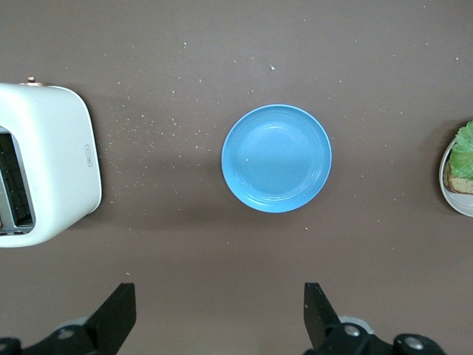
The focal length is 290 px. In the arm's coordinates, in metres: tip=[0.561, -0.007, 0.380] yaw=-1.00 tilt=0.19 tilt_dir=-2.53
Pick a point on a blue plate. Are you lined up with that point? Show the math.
Blue plate: at (276, 153)
Where the gripper would land: (231, 157)
Error right in the image: about 0.083 m
Error up in the image: about 0.005 m
Image right, in the arm's axes = (cos(yaw), sin(yaw)) = (cos(-1.00), sin(-1.00)) = (0.540, -0.841)
Image up, in the arm's axes = (-sin(yaw), cos(yaw)) = (0.841, 0.540)
Move = error right * image right + error up * image up = 0.083 * (0.540, -0.841) + 0.005 * (0.841, 0.540) = (0.049, -0.067) m
New position = tip + move = (0.561, -0.007) + (0.049, -0.067) = (0.610, -0.074) m
Length of the move = sqrt(0.049^2 + (-0.067)^2) = 0.083 m
Lined up (within 0.02 m)? 0.083 >= 0.02, so no
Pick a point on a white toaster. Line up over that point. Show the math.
White toaster: at (49, 179)
Where the gripper would land: (231, 157)
Error right in the image: about -0.246 m
Error up in the image: about 0.004 m
Image right, in the arm's axes = (cos(yaw), sin(yaw)) = (cos(-1.00), sin(-1.00)) = (0.540, -0.841)
Image up, in the arm's axes = (-sin(yaw), cos(yaw)) = (0.841, 0.540)
Move = error right * image right + error up * image up = -0.246 * (0.540, -0.841) + 0.004 * (0.841, 0.540) = (-0.129, 0.209) m
New position = tip + move = (0.561, -0.007) + (-0.129, 0.209) = (0.432, 0.202) m
Length of the move = sqrt((-0.129)^2 + 0.209^2) = 0.246 m
Lined up already (within 0.02 m)? 0.246 >= 0.02, so no
